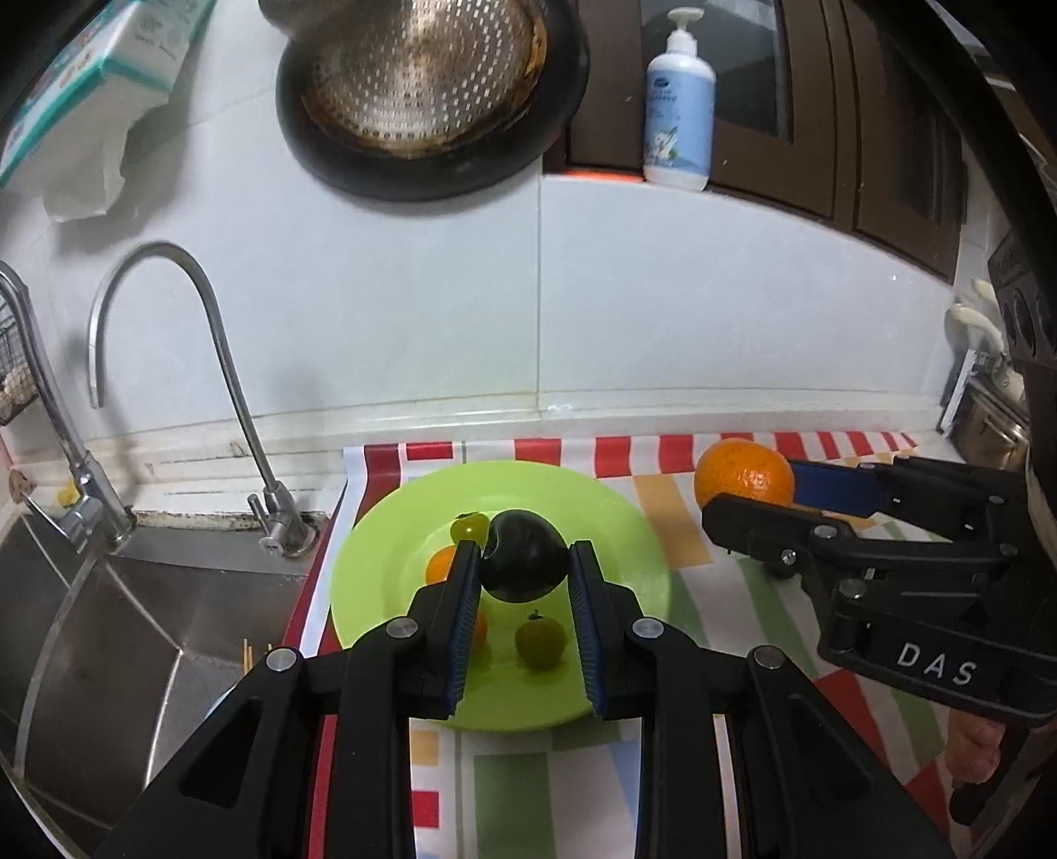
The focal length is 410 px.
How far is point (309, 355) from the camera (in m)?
0.31
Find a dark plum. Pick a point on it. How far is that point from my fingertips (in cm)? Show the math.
Where the fingertips would meet: pixel (523, 554), depth ≈ 13.1 cm
Dark plum: pixel (527, 557), depth ≈ 11.1 cm
Ahead = object depth − fingertip depth = 11.1 − 13.1 = -2.0 cm
Right of the fingertips ≈ 0.1 cm
Down from the fingertips ≈ -0.4 cm
Straight-line distance = √(ahead² + right² + down²) = √((-2.0)² + 0.1² + (-0.4)²) = 2.0 cm
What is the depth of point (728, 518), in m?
0.12
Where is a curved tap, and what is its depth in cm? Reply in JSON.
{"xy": [229, 373], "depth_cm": 21.0}
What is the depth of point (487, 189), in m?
0.25
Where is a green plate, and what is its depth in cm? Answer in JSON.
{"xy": [615, 529], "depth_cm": 27.9}
